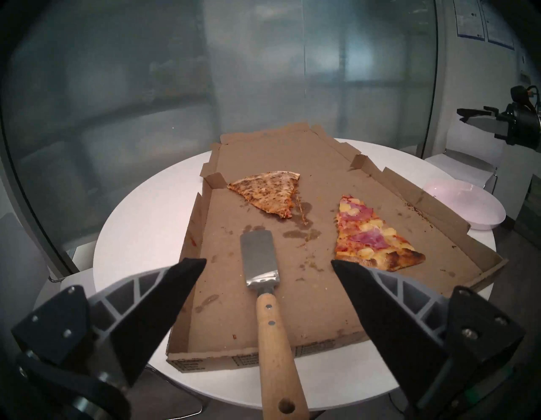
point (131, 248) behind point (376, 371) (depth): 18 cm
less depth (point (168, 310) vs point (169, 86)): Point (168, 310)
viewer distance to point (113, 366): 5 cm
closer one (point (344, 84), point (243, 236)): Point (243, 236)
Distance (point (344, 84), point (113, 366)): 132 cm
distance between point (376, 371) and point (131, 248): 41 cm
